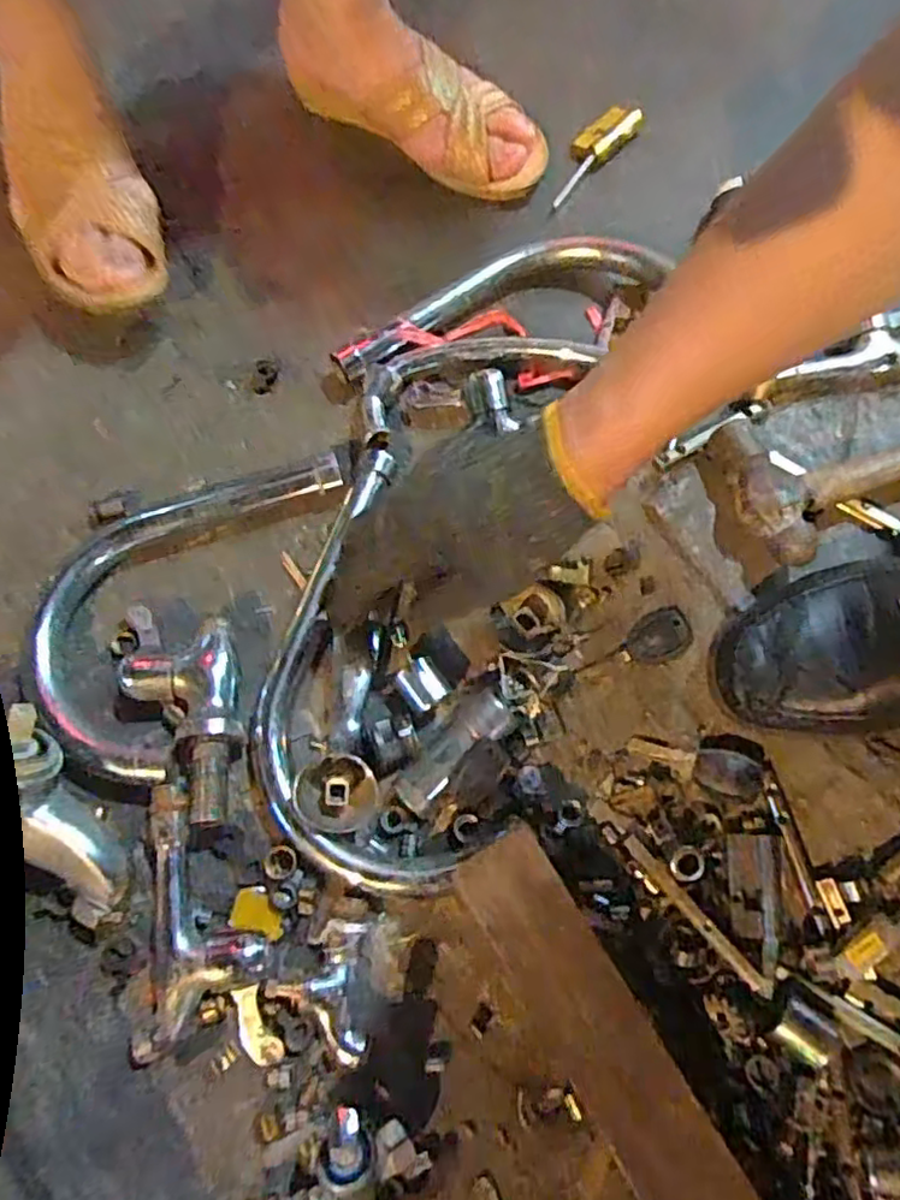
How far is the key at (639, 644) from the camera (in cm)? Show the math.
Opposite edges: (581, 671), (689, 622)
True span ≈ 7.4 cm
Apparent span = √((689 - 581)² + (671 - 622)²) = 119 px
Focal length ≈ 750 px
Depth = focal length × true span / apparent span = 750 × 7.4 / 119 = 46.6 cm
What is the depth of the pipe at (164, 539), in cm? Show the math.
Opposite edges: (329, 453), (124, 783)
True span ≈ 24.6 cm
Apparent span = √((329 - 124)² + (783 - 453)²) = 388 px
Depth = focal length × true span / apparent span = 750 × 24.6 / 388 = 47.6 cm
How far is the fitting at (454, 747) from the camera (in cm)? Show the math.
Opposite edges: (397, 800), (503, 698)
True span ≈ 8.7 cm
Apparent span = √((503 - 397)² + (800 - 698)²) = 147 px
Depth = focal length × true span / apparent span = 750 × 8.7 / 147 = 44.4 cm
